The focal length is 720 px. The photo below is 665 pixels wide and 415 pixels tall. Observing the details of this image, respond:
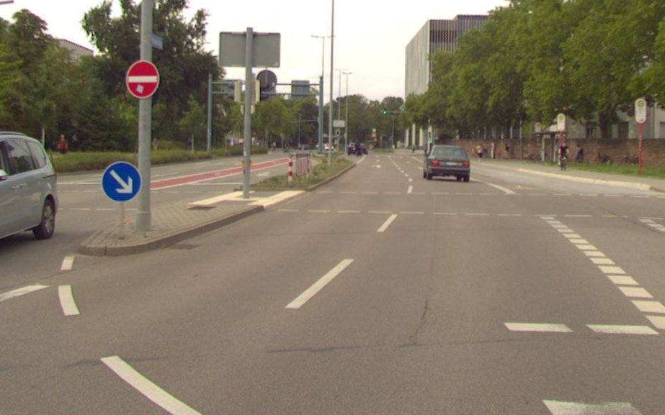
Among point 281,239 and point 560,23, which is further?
point 560,23

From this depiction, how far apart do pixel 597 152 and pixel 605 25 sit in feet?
42.1

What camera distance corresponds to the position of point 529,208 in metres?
16.8

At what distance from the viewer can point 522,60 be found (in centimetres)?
6773

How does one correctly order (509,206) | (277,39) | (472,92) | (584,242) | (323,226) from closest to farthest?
(584,242) < (323,226) < (509,206) < (277,39) < (472,92)

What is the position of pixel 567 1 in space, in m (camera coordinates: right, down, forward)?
(23.54, -20.09, 71.35)

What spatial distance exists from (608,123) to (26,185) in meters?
62.9

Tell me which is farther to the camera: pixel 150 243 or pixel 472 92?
pixel 472 92

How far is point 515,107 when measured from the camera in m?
77.9

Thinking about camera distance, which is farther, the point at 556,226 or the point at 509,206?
the point at 509,206

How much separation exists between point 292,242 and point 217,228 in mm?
2192

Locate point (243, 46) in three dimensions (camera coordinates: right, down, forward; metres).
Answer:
(-2.44, -4.30, 19.37)

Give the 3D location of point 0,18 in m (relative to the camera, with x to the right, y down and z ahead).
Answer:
(-18.82, -10.36, 39.12)

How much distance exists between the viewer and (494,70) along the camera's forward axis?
68929 mm

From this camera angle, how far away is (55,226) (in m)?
12.1

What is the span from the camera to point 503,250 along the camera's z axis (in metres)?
10.2

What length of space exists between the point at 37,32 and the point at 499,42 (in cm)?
4308

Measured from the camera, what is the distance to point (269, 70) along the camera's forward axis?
19.4 metres

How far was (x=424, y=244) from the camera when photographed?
10.8 m

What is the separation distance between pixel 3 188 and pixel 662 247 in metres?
9.37

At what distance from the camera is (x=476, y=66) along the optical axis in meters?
70.4

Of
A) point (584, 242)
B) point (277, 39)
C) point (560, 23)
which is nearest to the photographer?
point (584, 242)

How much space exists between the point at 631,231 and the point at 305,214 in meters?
6.20
